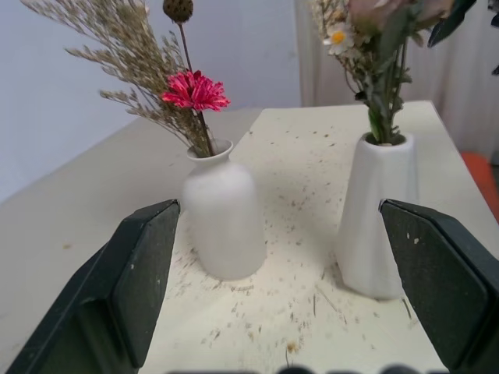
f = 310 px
Suppose the rounded white vase and the gerbera bouquet swapped positions. From the camera's view, which side of the rounded white vase would the gerbera bouquet sit on, left or right?
(1) right (2) left
2
Which is horizontally closer to the right edge of the image, the rounded white vase or the gerbera bouquet?
(1) the gerbera bouquet (2) the rounded white vase
1
Cropping away the lower part of the picture bit by bit, which of the gerbera bouquet or the rounded white vase is the last to remain?
(1) the rounded white vase (2) the gerbera bouquet
2
